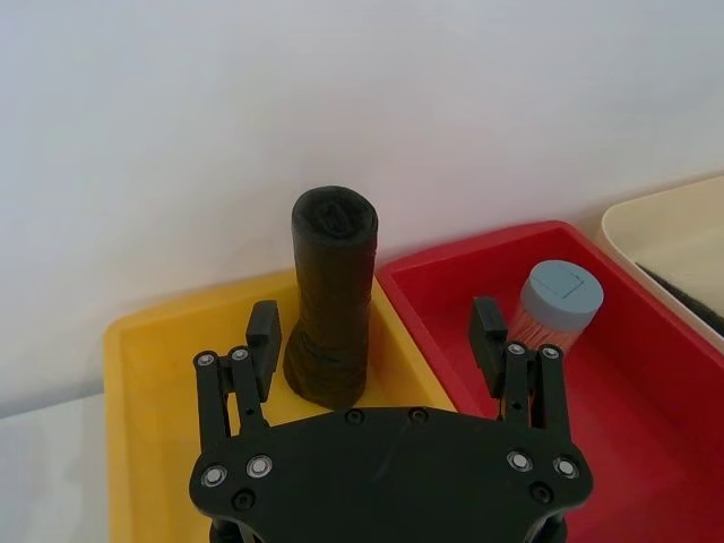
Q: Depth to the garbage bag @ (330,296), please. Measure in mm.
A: around 231 millimeters
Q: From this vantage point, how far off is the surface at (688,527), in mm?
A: around 278 millimeters
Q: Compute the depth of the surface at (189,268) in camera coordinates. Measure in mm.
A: around 298 millimeters
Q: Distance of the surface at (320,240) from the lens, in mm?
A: around 209 millimeters
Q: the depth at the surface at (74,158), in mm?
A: around 227 millimeters
